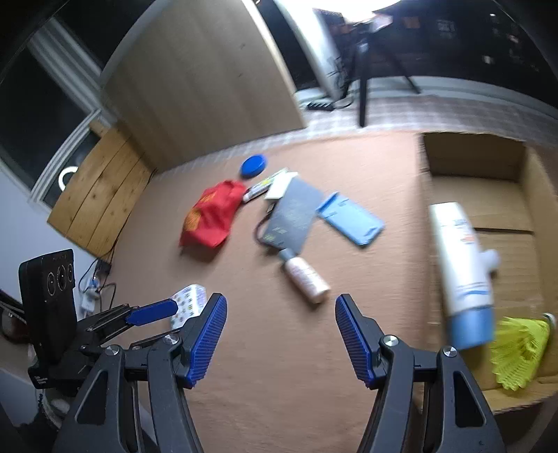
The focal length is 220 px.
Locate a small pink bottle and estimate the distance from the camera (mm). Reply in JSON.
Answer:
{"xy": [307, 276], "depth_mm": 210}

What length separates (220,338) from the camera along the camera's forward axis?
0.789 ft

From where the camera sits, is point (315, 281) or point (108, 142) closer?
point (315, 281)

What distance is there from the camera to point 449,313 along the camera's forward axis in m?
0.123

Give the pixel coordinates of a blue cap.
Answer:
(471, 328)

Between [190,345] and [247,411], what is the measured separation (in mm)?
181

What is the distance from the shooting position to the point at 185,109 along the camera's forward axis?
41.9 centimetres

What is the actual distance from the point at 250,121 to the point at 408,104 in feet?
1.085

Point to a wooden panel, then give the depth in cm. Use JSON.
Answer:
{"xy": [202, 80], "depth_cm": 34.4}

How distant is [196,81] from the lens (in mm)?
347

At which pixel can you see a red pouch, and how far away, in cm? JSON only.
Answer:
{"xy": [212, 217], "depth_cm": 30.1}

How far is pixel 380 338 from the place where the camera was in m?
0.073

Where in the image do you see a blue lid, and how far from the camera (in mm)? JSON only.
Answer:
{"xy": [254, 165], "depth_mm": 363}

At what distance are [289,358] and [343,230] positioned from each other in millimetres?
148

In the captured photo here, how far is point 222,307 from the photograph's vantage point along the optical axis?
0.358 ft

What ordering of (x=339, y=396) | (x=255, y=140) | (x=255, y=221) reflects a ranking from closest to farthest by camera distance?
(x=339, y=396)
(x=255, y=221)
(x=255, y=140)

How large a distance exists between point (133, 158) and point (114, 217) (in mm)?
234

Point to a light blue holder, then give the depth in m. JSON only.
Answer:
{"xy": [350, 223], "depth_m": 0.233}

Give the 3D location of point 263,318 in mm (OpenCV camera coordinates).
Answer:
(-18, 86, 230)

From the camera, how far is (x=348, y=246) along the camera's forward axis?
0.226m

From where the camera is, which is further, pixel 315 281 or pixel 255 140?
pixel 255 140

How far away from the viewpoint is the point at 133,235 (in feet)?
1.707

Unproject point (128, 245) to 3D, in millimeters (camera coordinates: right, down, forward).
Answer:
(-436, 12, 511)
